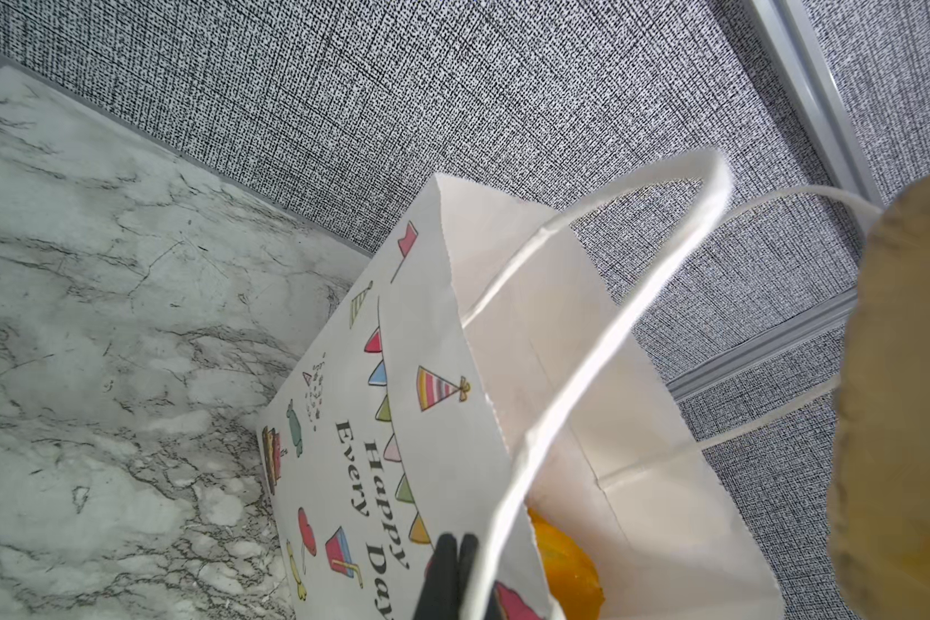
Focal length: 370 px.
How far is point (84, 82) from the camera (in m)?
0.383
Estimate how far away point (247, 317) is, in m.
0.365
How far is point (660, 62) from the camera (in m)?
0.413
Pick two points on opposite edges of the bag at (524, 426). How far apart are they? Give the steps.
True size ≈ 30.7 cm
Edge pixels: (262, 450), (679, 413)
Size in pixels = √((679 - 262)² + (450 - 413)²) = 419 px
